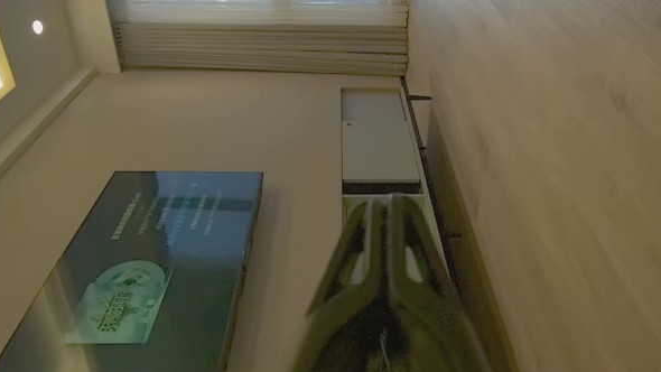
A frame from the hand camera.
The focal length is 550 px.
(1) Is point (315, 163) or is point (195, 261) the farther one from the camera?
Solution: point (315, 163)
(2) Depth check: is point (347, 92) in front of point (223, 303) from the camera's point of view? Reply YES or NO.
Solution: NO
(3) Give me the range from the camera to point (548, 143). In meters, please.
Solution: approximately 1.33 m
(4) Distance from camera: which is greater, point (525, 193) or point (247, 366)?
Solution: point (247, 366)
